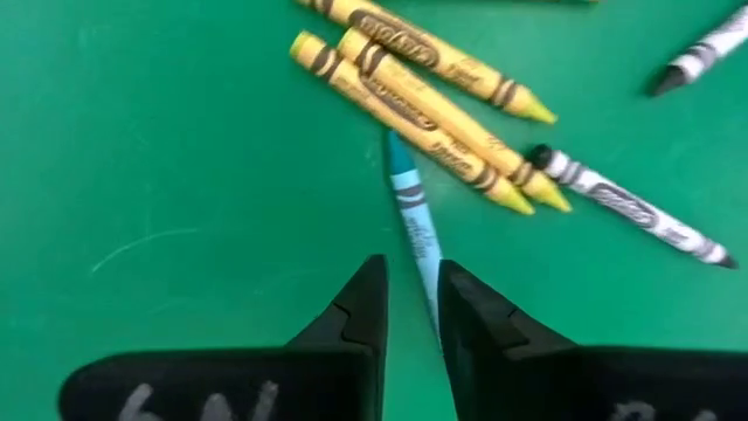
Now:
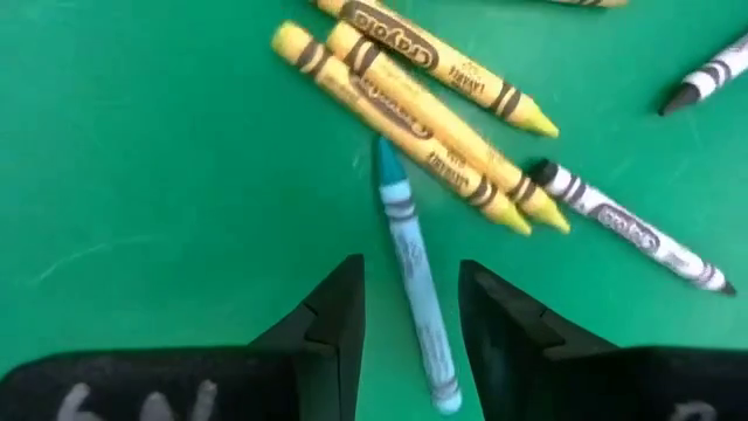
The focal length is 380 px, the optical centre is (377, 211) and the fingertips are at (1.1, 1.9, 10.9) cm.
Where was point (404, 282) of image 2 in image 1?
[417, 261]
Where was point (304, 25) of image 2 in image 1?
[317, 33]
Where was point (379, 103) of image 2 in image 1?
[387, 100]
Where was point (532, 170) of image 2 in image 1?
[531, 154]
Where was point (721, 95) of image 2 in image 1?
[710, 75]
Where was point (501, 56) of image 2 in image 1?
[498, 51]
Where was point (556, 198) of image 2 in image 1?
[556, 180]
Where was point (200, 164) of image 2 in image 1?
[231, 161]
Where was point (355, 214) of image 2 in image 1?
[370, 202]
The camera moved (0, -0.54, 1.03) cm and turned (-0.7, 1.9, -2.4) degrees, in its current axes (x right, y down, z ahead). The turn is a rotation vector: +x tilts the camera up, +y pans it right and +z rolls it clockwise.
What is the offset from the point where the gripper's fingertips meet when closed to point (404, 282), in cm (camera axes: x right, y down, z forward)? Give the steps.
In image 1: (417, 261)
Lens distortion: small
Corrected for the turn = (417, 261) rotated by (0.7, -1.9, 2.4) degrees = (402, 258)
Parallax in y = 258 − 282 = -24 px
Pixels from centre = 258 − 211 = 47 px
Depth = (focal length × move down − pixels from centre × move ahead) / parallax = (380 × (-0.54) − 47 × 1.03) / (-24) = (-205.2 − 48.41) / (-24) = -253.61 / (-24) = 10.6 cm
Right of the camera = (x − centre x) × depth / focal length = (404 − 377) × 10.6 / 380 = 0.8 cm
Down from the camera = (y − centre y) × depth / focal length = (282 − 211) × 10.6 / 380 = 2.0 cm
Offset = (right, down, depth) − fingertips = (0.8, 2.0, 10.6) − (1.1, 1.9, 10.9) = (-0.3, 0.1, -0.3) cm
Between the fingers? yes
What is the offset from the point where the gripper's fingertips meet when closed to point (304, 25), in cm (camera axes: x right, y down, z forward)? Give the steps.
In image 1: (317, 33)
Lens distortion: small
Corrected for the turn = (317, 33) rotated by (0.7, -1.9, 2.4) degrees = (311, 24)
Parallax in x = 311 − 304 = 7 px, too small to triangulate
Depth ≈ 9.9 cm
Right of the camera = (x − centre x) × depth / focal length = (304 − 377) × 9.9 / 380 = -1.9 cm
Down from the camera = (y − centre y) × depth / focal length = (25 − 211) × 9.9 / 380 = -4.8 cm
Offset = (right, down, depth) − fingertips = (-1.9, -4.8, 9.9) − (1.1, 1.9, 10.9) = (-3.0, -6.7, -1.0) cm
Between the fingers? no
